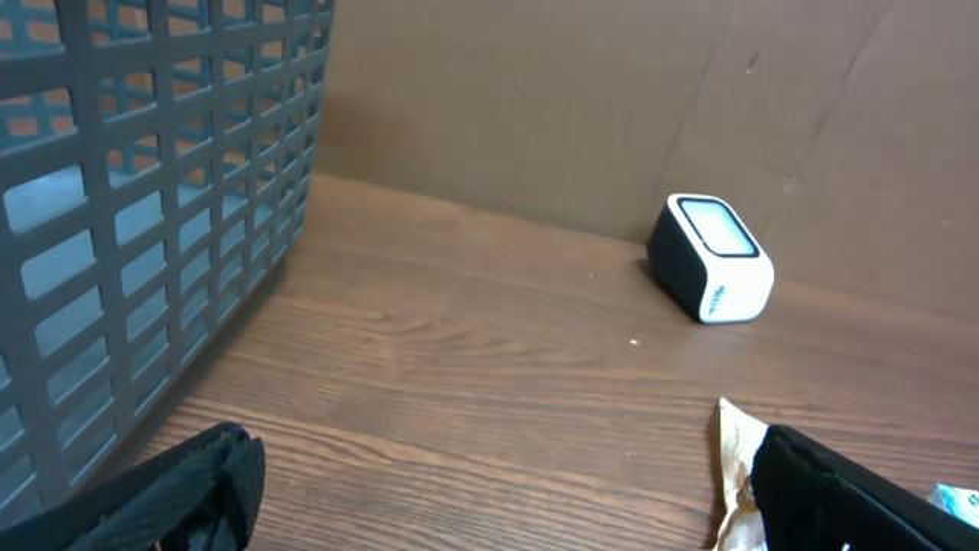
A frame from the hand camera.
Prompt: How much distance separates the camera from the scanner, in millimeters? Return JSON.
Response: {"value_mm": 473}

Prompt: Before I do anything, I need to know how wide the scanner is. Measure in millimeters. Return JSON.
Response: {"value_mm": 143}

